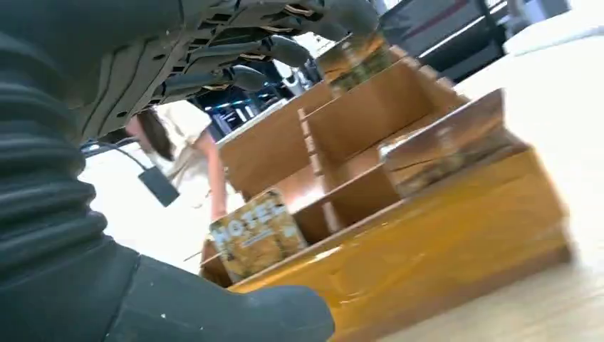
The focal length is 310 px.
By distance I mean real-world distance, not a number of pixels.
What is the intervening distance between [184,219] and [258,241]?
0.439 meters

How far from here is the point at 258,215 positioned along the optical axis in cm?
20.0

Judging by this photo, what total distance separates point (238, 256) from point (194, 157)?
1.049 meters

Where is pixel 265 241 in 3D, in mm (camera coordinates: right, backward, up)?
(-28, -199, -42)

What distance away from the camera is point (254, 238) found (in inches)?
7.91

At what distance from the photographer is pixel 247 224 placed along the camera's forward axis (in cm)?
20.2

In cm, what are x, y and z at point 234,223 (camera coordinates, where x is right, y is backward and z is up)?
(-4.9, -20.4, -3.1)

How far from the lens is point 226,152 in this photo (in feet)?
1.028

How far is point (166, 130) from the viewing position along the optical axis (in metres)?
1.138

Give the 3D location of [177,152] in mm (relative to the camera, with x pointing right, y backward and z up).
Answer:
(-493, -1149, 89)

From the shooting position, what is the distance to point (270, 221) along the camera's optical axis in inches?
7.79

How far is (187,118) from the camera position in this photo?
45.82 inches

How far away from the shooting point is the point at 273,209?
7.76 inches

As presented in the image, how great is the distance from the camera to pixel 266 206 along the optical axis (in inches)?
7.81
